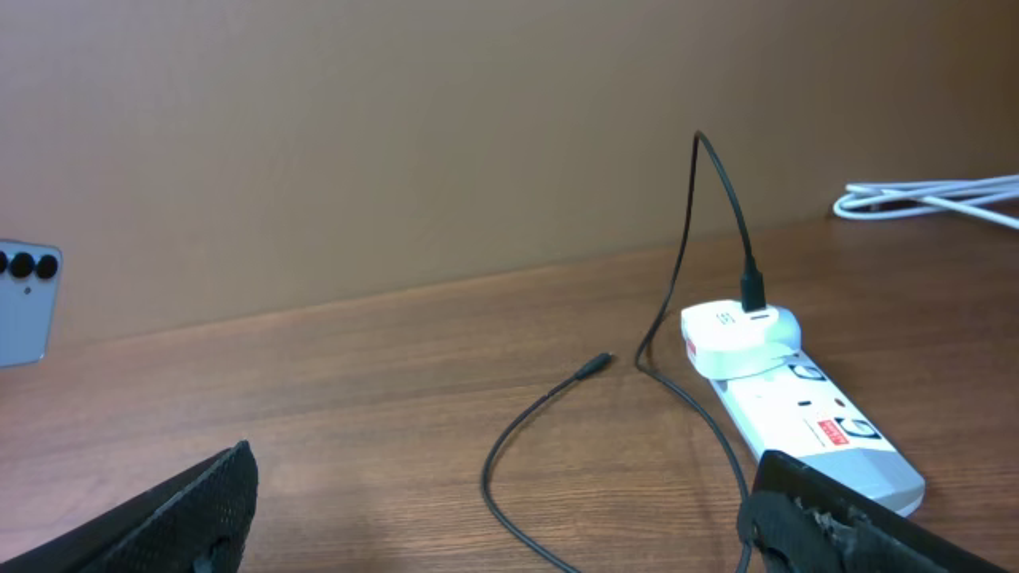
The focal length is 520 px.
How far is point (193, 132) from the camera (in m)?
0.588
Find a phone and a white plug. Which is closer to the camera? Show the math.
Phone: at (29, 261), depth ≈ 28.0 cm
White plug: at (741, 343), depth ≈ 33.0 cm
Compare the depths: 28.0 < 33.0
Closer: phone
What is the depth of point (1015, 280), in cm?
41.3
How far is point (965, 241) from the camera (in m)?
0.482
